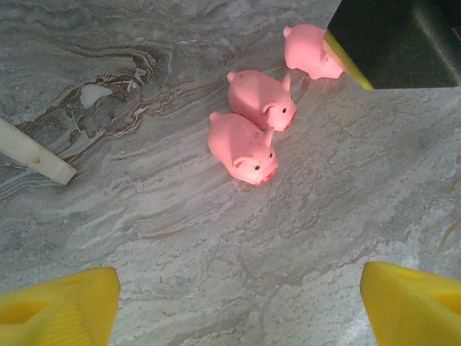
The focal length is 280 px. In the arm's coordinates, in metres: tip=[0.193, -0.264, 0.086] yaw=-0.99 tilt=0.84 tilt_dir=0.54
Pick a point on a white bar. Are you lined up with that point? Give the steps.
White bar: pixel (18, 145)
Going straight down, the gripper lands at: (232, 283)
Gap right in the image ≈ -0.101 m
Gap up in the image ≈ 0.058 m
Image right, in the arm's axes = (cos(yaw), sin(yaw)) = (cos(-0.99), sin(-0.99)) = (0.549, -0.836)
Image up, in the arm's axes = (-sin(yaw), cos(yaw)) = (0.836, 0.549)
Move = gap right × image right + gap up × image up = -0.101 × (0.549, -0.836) + 0.058 × (0.836, 0.549) = (-0.007, 0.116) m
Target = tip + move = (0.193, -0.264) + (-0.007, 0.116) = (0.186, -0.148) m
Distance to move = √((-0.007)² + 0.116²) = 0.116 m
Lined up (within 0.02 m)? 0.116 ≥ 0.02, so no
